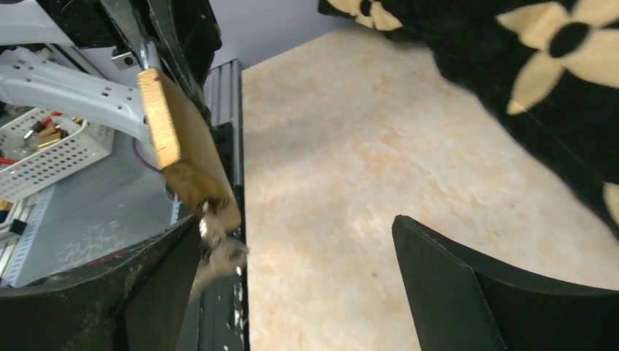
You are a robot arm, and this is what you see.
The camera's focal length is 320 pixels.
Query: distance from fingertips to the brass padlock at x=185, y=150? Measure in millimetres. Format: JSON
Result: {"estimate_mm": 62}
